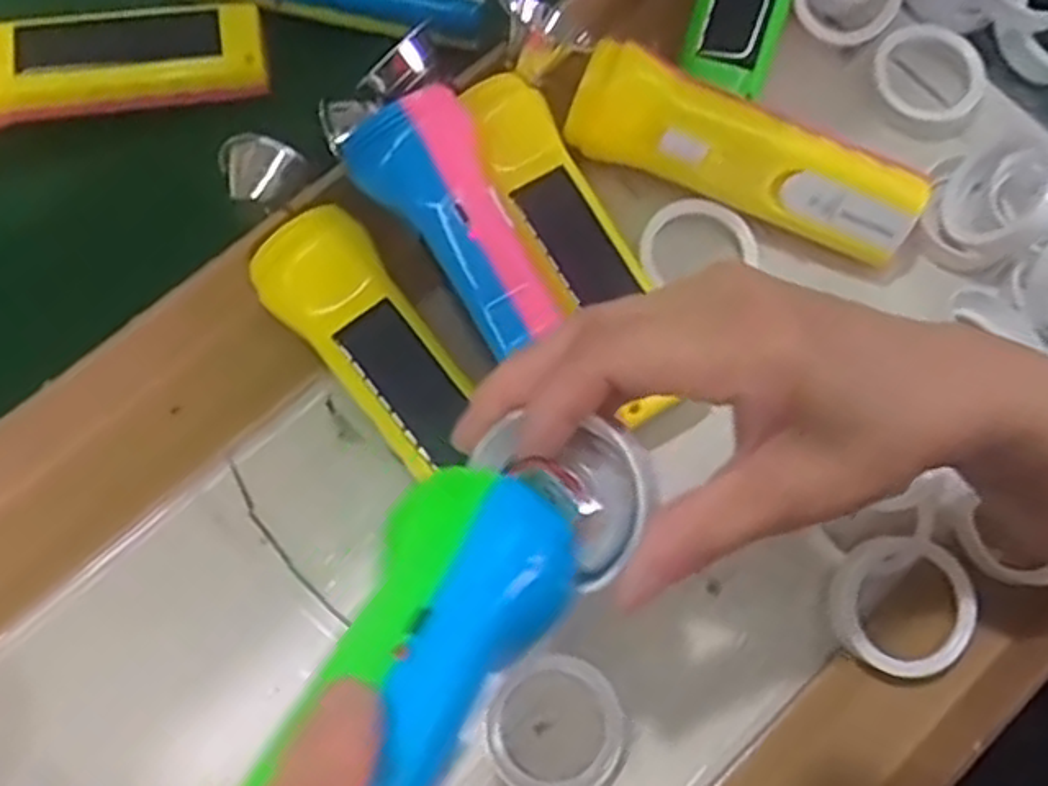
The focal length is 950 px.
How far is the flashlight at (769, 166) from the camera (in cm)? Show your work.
Edges: (579, 84), (909, 235)
True size ≈ 16.1 cm
Size in pixels = √((909 − 579)² + (235 − 84)²) = 363 px
Depth = focal length × true size ÷ size in pixels = 950 × 16.1 ÷ 363 = 42.1 cm
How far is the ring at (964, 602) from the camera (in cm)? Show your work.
Edges: (828, 608), (977, 608)
True size ≈ 5.9 cm
Size in pixels = 977 − 828 = 149 px
Depth = focal length × true size ÷ size in pixels = 950 × 5.9 ÷ 149 = 37.6 cm
